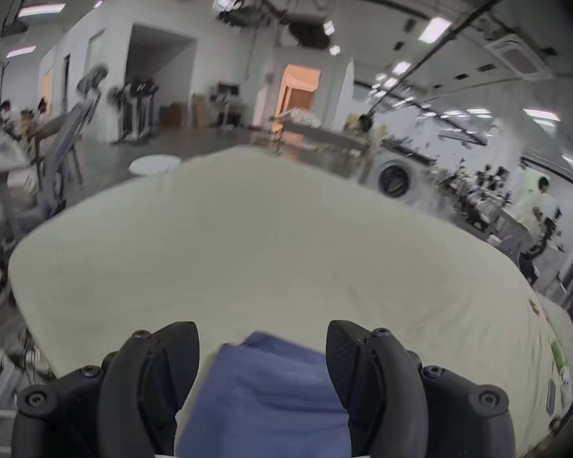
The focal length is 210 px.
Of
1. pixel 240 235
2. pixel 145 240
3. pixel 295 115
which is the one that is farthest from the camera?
pixel 295 115

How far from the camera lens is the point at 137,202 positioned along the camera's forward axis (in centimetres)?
43.5

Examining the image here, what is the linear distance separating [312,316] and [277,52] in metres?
7.733

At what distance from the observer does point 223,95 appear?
4924 millimetres

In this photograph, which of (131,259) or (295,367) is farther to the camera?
(131,259)

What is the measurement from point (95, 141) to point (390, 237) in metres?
4.870

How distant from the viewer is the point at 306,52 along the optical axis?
5207 mm

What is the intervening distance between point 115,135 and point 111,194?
3868mm

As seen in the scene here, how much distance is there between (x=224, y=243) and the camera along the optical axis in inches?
16.21

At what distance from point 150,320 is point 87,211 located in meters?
0.351

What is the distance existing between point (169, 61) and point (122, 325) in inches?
251.67

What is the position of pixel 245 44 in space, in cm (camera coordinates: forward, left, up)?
(480.1, 109.1, 572.5)

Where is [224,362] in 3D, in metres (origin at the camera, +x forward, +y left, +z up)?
(0.221, 0.073, -0.168)

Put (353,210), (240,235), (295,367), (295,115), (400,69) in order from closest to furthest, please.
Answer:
1. (295,367)
2. (240,235)
3. (353,210)
4. (295,115)
5. (400,69)

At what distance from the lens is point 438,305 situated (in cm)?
40.7

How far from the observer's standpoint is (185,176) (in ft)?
2.053

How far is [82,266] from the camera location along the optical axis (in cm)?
24.4

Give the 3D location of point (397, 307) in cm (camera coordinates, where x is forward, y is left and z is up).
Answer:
(37.6, -22.8, -15.8)

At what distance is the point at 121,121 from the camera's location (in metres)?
2.714

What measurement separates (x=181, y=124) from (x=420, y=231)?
5.422m

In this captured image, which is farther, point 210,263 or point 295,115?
point 295,115

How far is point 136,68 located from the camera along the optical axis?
3.903 metres

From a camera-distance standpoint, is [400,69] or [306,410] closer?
[306,410]
